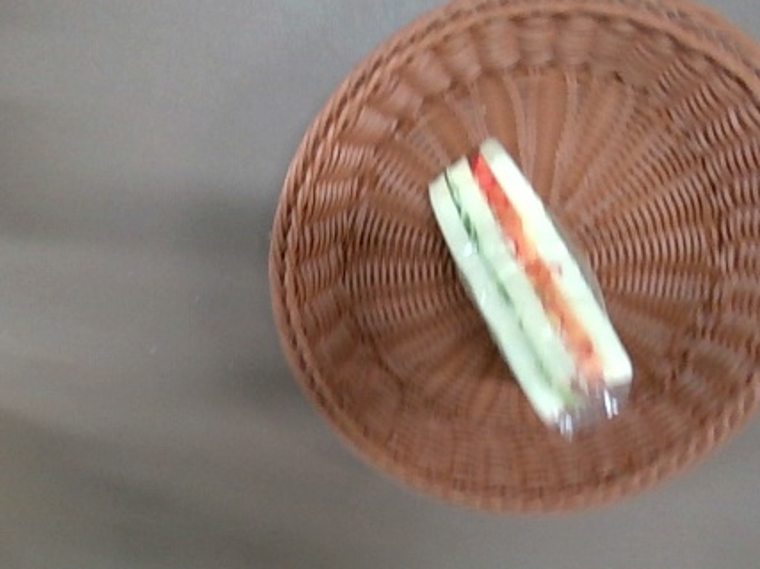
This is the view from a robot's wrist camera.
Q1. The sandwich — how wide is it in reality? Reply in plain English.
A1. The sandwich is approximately 0.053 m in width.

